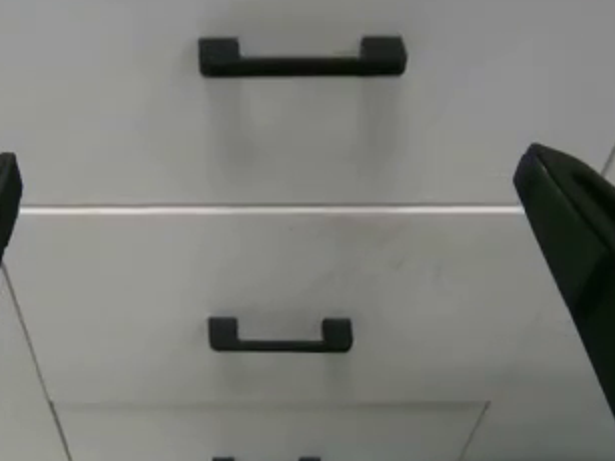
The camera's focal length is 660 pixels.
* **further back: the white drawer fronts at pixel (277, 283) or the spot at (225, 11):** The white drawer fronts at pixel (277, 283).
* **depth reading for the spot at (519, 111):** 33.7 cm.
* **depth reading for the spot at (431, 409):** 51.8 cm.
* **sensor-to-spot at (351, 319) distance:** 43.6 cm.
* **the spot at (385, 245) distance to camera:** 39.3 cm.
